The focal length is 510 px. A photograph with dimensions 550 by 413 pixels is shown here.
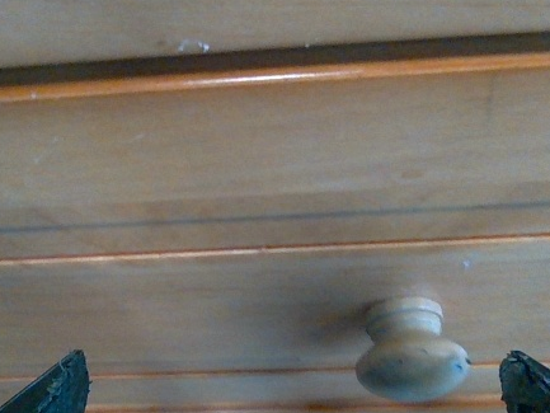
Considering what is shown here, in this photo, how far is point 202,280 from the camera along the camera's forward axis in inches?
4.17

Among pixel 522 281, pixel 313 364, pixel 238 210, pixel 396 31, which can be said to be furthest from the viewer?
pixel 313 364

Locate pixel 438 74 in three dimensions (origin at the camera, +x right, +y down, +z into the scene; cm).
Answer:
(2.2, -1.7, 7.0)

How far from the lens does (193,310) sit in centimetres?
11.6

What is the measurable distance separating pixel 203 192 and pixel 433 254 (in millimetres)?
48

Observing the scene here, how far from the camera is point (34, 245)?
0.313ft

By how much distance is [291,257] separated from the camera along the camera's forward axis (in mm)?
100

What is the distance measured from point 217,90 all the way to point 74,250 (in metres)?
0.048

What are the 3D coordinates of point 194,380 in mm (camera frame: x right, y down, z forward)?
(-25, 55, 154)

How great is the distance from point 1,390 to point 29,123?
128mm

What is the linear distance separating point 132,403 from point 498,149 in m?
0.150

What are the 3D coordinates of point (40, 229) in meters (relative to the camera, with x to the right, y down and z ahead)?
(-0.044, 0.004, 0.092)

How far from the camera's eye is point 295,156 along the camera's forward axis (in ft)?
0.261

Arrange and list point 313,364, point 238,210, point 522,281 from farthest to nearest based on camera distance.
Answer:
1. point 313,364
2. point 522,281
3. point 238,210

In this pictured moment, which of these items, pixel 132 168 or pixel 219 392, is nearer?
pixel 132 168

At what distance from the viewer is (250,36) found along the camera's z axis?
0.064m

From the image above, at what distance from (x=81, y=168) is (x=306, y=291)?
55 millimetres

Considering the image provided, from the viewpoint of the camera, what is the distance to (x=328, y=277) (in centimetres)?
10.7

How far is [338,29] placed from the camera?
0.208 ft

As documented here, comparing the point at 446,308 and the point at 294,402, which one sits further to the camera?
the point at 294,402

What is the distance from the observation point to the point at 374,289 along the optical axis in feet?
0.366

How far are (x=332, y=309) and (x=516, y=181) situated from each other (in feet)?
0.166
